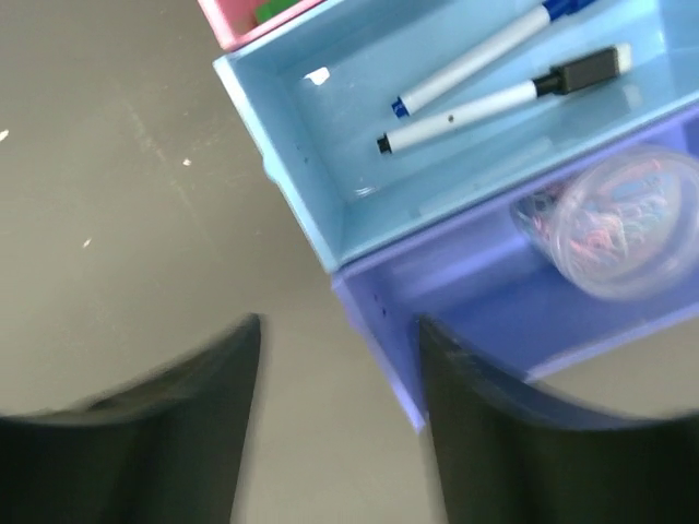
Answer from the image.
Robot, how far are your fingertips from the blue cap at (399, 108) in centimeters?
10.3 cm
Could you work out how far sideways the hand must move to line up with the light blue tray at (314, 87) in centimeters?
Left: 1.2 cm
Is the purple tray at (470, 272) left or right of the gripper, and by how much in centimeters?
Right: 6.7 cm
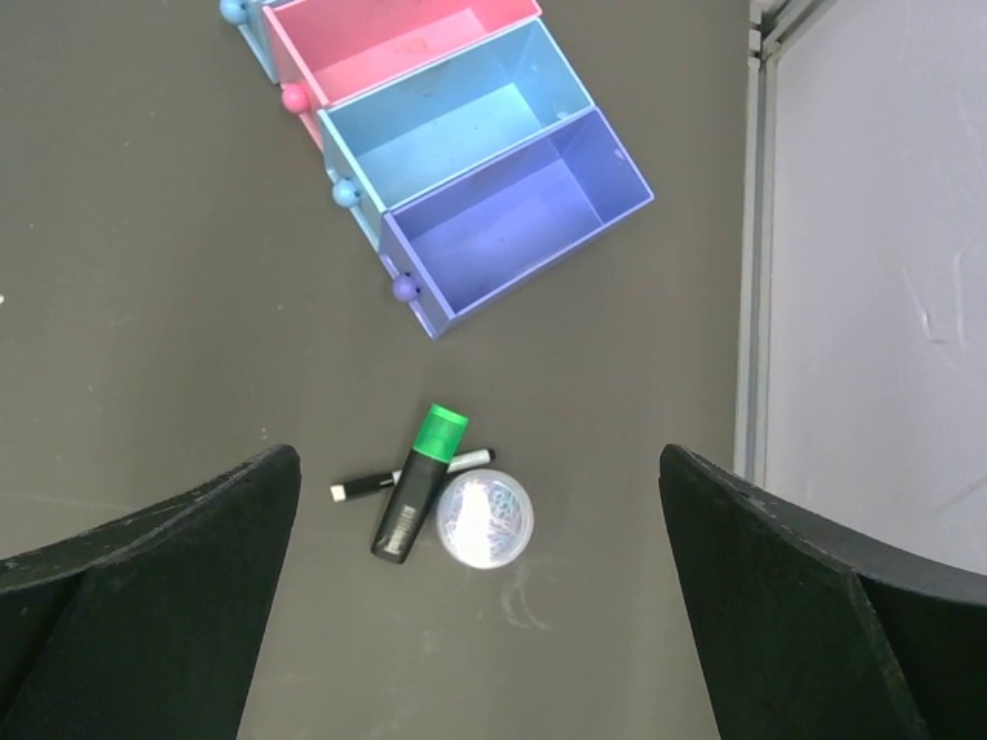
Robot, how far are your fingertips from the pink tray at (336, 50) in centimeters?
39.5 cm
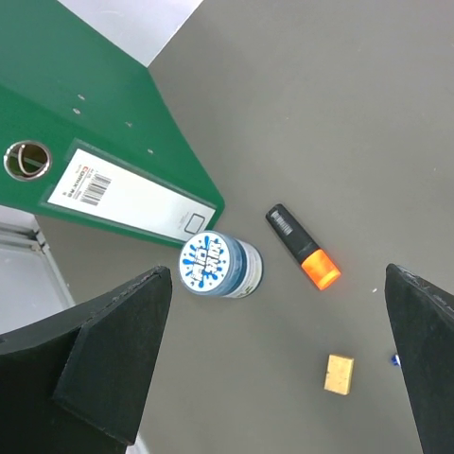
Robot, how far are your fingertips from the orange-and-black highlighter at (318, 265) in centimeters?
22.8 cm
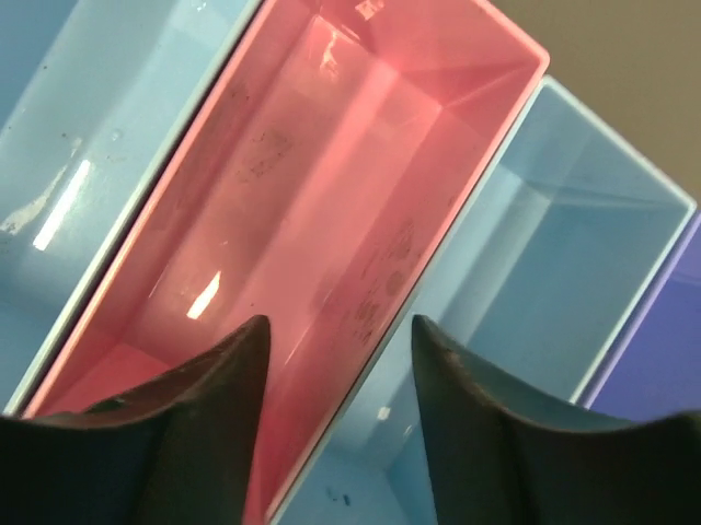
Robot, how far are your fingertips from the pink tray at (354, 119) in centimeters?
8.9 cm
